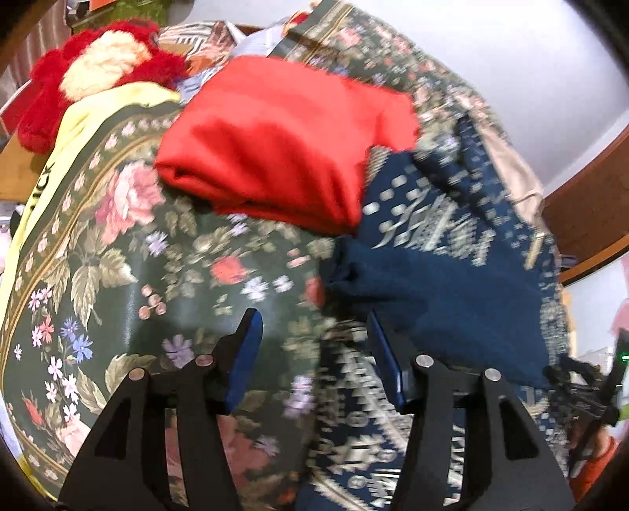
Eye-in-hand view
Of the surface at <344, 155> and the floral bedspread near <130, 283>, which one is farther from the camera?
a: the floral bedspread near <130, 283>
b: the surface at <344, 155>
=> b: the surface at <344, 155>
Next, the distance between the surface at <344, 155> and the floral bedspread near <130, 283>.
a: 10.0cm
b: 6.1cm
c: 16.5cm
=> c: 16.5cm
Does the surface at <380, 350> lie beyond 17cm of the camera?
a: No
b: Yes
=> a: No
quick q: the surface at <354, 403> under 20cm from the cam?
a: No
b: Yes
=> b: Yes
